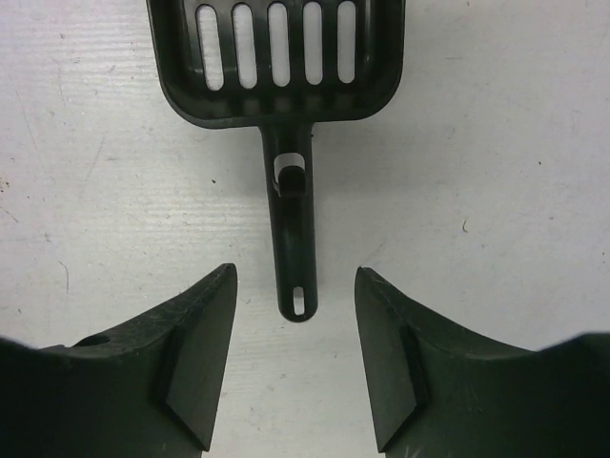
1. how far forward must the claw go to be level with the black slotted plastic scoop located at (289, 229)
approx. 0.041 meters
